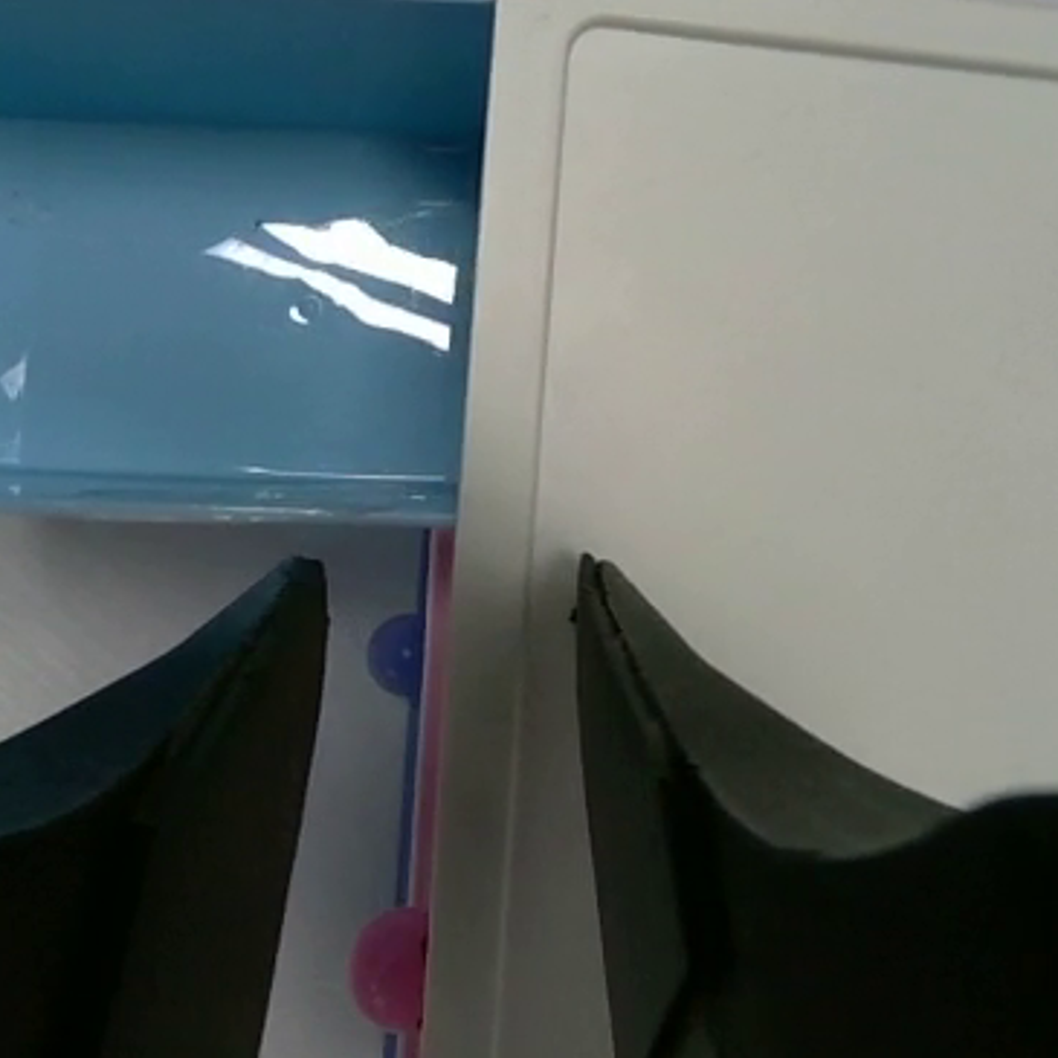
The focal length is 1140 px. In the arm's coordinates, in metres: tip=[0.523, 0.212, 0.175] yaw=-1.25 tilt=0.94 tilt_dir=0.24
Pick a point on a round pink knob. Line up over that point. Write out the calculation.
Round pink knob: at (389, 952)
Going straight down, the gripper lands at: (448, 587)
Offset right in the picture ~ -0.007 m
Offset up in the picture ~ -0.062 m
Picture right, in the arm's axes = (cos(yaw), sin(yaw)) = (cos(-1.25), sin(-1.25)) = (0.315, -0.949)
Picture up, in the arm's axes = (-sin(yaw), cos(yaw)) = (0.949, 0.315)
Move = offset right * picture right + offset up * picture up = -0.007 * (0.315, -0.949) + (-0.062) * (0.949, 0.315) = (-0.061, -0.013) m
Goal = tip + move = (0.523, 0.212) + (-0.061, -0.013) = (0.462, 0.199) m
Distance to move = sqrt((-0.061)**2 + (-0.013)**2) = 0.062 m
Lined up to begin with (within 0.02 m)? 0.062 >= 0.02, so no
